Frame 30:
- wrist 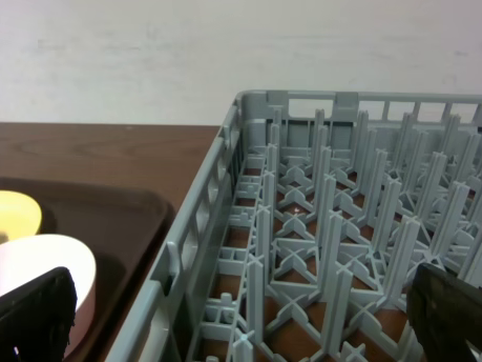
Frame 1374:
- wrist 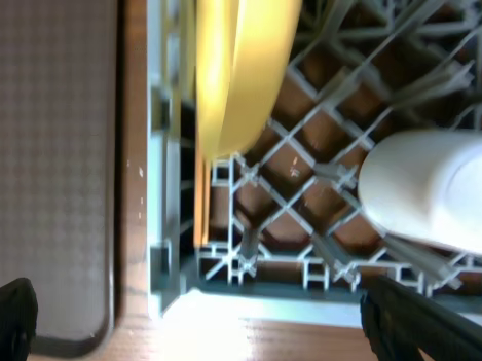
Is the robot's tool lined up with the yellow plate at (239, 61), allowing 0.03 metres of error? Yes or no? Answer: no
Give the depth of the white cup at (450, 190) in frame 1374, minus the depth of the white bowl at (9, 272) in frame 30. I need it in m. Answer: -0.131
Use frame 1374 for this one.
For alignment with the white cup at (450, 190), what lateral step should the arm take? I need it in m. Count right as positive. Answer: 0.122
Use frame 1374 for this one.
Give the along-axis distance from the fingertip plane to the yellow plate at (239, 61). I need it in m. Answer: 0.052
